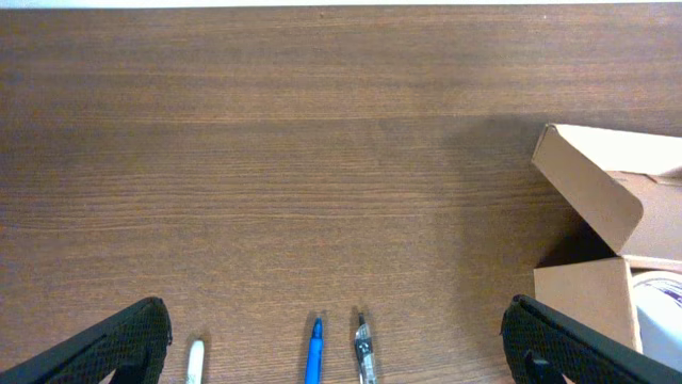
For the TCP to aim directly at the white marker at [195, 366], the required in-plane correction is 0.119 metres left and 0.177 metres down.
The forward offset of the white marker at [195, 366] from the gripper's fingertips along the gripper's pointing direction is 0.117 metres.
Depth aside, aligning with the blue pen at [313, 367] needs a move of 0.023 metres left and 0.179 metres down.
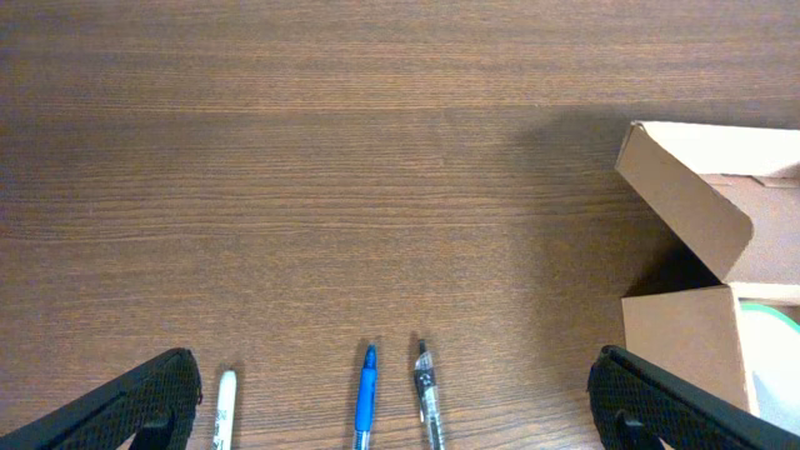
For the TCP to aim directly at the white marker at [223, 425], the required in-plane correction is 0.121 metres left and 0.170 metres down.
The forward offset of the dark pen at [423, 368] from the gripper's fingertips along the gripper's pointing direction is 0.146 metres.
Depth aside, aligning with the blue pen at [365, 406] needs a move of 0.024 metres left and 0.163 metres down.
